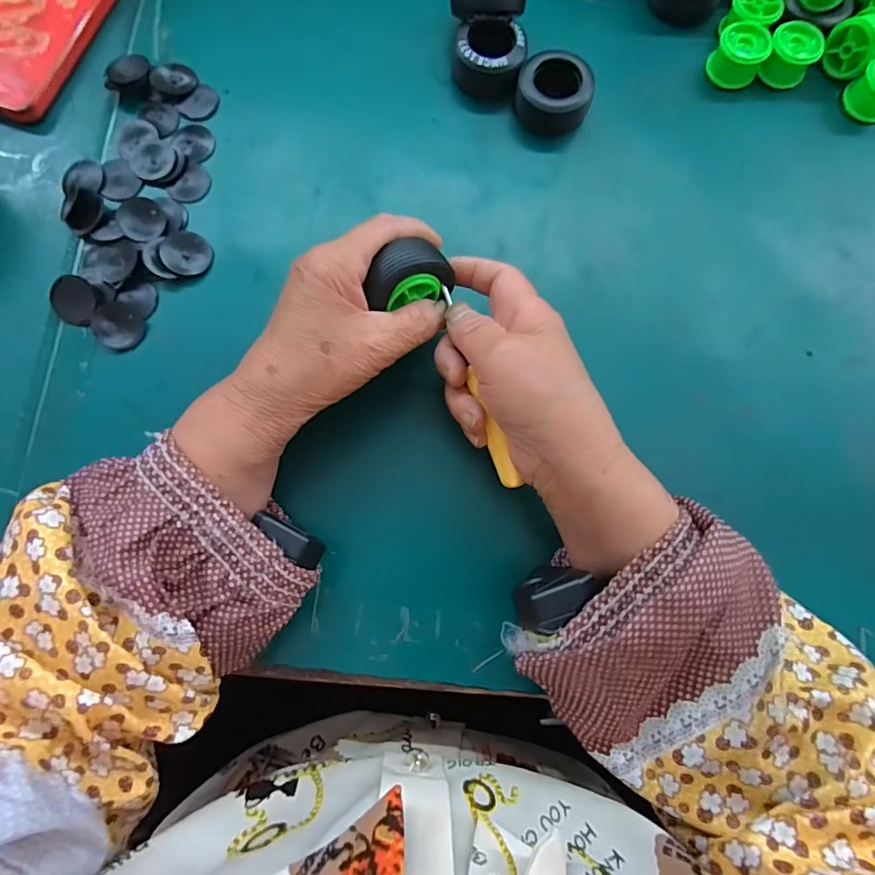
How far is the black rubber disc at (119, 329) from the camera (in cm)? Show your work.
Opposite edges: (90, 326), (147, 326)
Real size ≈ 3.4 cm
Size in pixels = 147 − 90 = 57 px
Focal length ≈ 480 px
Distance = focal length × real size / size in pixels = 480 × 3.4 / 57 = 28.6 cm
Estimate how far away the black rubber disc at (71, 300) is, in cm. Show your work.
Opposite edges: (74, 275), (74, 326)
Real size ≈ 3.1 cm
Size in pixels = 326 − 275 = 51 px
Distance = focal length × real size / size in pixels = 480 × 3.1 / 51 = 29.2 cm
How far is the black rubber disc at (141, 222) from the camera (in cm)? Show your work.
Opposite edges: (116, 219), (167, 219)
Real size ≈ 3.1 cm
Size in pixels = 167 − 116 = 51 px
Distance = focal length × real size / size in pixels = 480 × 3.1 / 51 = 29.2 cm
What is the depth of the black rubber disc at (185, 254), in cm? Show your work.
Opposite edges: (158, 253), (213, 253)
Real size ≈ 3.4 cm
Size in pixels = 213 − 158 = 55 px
Distance = focal length × real size / size in pixels = 480 × 3.4 / 55 = 29.7 cm
